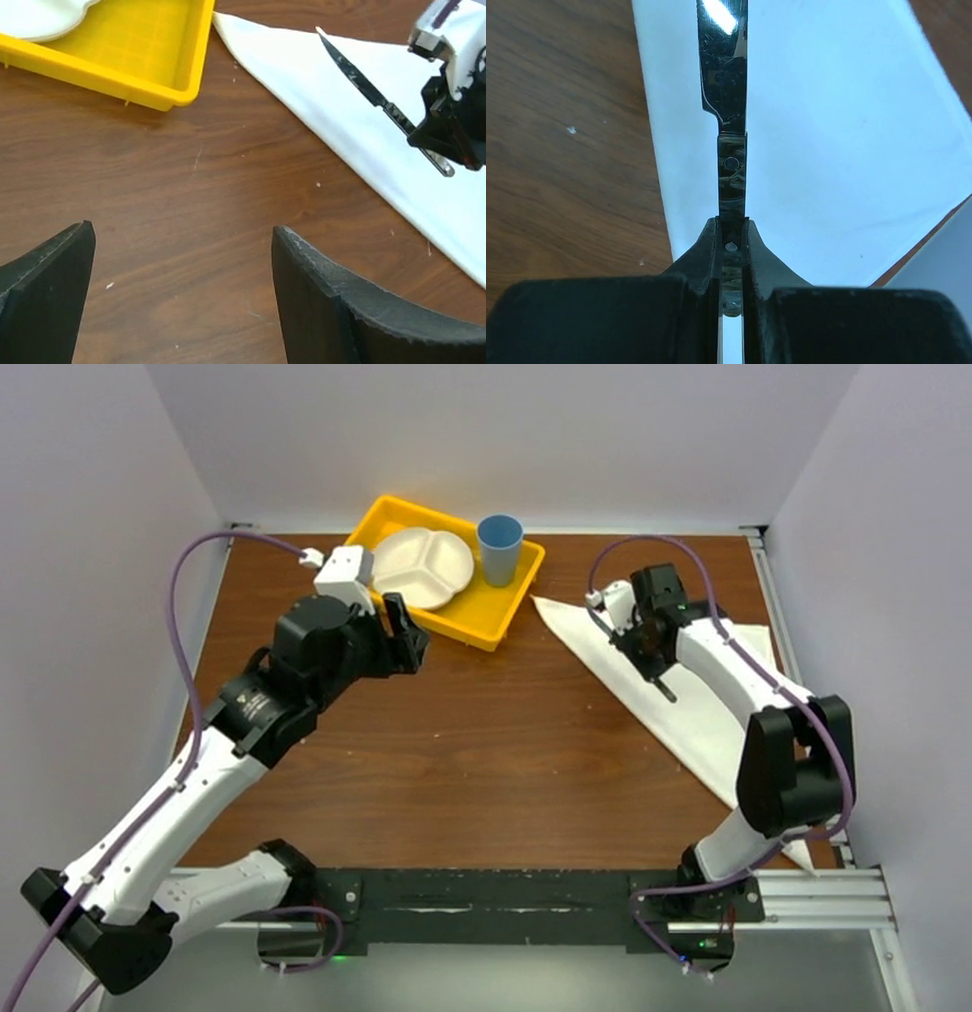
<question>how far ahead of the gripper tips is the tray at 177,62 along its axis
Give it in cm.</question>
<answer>The remaining forward travel before the fingers are even with the tray at 177,62 is 34.6 cm.</answer>
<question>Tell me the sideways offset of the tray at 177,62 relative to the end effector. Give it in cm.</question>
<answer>The off-center distance of the tray at 177,62 from the gripper centerline is 2.2 cm left.</answer>
